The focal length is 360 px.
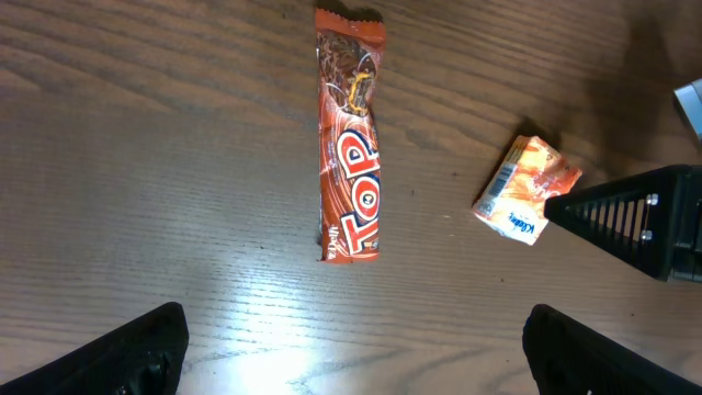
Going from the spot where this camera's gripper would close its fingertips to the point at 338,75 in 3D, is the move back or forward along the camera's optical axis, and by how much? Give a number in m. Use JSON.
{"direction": "forward", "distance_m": 0.139}

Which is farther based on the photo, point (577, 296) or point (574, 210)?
point (577, 296)

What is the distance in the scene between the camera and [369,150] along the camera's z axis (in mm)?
246

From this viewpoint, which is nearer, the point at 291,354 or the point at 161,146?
the point at 161,146

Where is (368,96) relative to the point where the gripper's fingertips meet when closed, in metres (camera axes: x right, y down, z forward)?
(0.010, -0.103, 0.145)

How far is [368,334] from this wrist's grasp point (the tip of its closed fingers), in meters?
0.232

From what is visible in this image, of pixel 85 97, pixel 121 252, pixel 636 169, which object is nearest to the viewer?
pixel 85 97

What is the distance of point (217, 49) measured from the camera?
0.235 meters

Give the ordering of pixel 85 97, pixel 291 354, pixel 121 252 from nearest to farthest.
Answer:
pixel 85 97 → pixel 121 252 → pixel 291 354

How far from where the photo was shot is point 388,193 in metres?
0.283

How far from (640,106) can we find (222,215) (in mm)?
362

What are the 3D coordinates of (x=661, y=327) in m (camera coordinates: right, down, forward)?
(0.332, 0.139, 0.380)

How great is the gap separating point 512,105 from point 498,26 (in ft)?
0.200

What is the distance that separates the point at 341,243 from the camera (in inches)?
10.32

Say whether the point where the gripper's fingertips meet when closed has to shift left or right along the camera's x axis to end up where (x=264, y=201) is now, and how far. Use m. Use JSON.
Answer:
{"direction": "left", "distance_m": 0.065}

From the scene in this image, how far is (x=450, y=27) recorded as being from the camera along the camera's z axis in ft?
0.853

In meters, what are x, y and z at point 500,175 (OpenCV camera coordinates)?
(0.116, -0.019, 0.282)

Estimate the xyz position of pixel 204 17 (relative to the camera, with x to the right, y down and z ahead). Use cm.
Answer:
(-9.7, -11.8, 22.8)

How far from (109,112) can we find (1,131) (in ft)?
0.208

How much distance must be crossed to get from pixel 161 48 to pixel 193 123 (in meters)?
0.050

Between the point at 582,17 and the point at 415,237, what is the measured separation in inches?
8.62

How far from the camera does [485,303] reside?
327mm

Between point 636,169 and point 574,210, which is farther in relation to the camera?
point 636,169

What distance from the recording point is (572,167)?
0.910 ft

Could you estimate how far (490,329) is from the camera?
33.6 cm

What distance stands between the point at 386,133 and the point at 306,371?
8.42 inches

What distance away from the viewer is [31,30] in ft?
0.698
